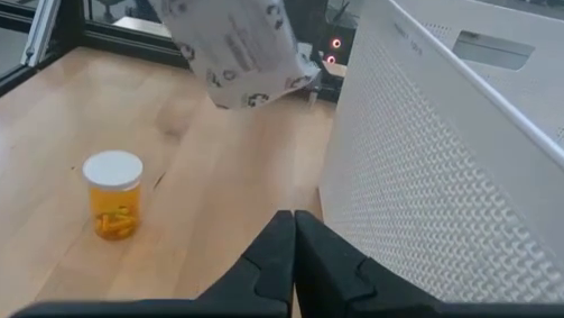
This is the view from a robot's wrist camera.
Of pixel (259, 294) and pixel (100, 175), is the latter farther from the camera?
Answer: yes
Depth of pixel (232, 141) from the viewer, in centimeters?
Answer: Approximately 47.0 centimetres.
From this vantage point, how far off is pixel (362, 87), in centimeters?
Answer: 31.6 centimetres from the camera.
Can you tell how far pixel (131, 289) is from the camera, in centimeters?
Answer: It's 27.2 centimetres away.
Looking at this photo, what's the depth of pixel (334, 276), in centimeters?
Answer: Its depth is about 6.8 centimetres.
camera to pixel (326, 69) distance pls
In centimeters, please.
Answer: About 63.1 centimetres from the camera.
